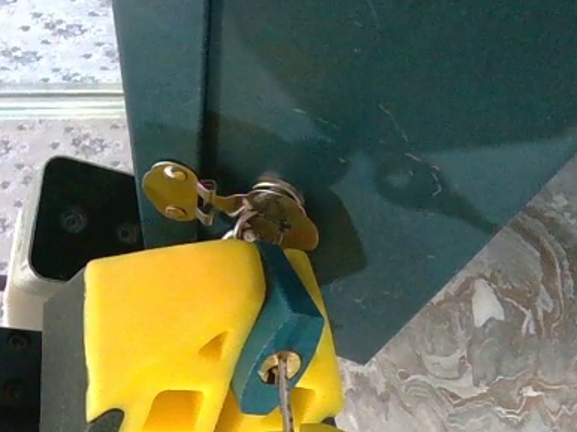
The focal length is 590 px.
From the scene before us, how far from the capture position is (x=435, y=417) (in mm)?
258

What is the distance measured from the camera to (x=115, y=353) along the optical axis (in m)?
0.094

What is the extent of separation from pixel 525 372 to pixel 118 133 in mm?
751

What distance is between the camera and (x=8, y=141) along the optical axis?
0.816 metres

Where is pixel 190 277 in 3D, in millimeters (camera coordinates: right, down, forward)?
(-17, 11, 101)

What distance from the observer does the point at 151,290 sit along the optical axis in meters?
0.100

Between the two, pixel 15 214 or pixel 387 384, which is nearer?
pixel 387 384

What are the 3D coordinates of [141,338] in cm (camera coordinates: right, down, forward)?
(-2.4, 2.0, 9.5)

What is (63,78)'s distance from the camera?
2.664 feet

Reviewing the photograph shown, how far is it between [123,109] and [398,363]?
2.164ft

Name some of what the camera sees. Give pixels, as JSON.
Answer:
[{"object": "key", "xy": [286, 395]}, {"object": "padlock", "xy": [290, 320]}, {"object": "dark teal box", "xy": [407, 59]}]

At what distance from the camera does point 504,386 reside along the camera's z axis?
203 mm

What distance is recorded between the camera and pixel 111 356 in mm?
94

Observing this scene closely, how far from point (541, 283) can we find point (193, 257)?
0.124m

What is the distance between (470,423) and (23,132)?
771mm

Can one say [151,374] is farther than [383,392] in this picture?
No

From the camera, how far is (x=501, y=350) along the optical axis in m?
0.204
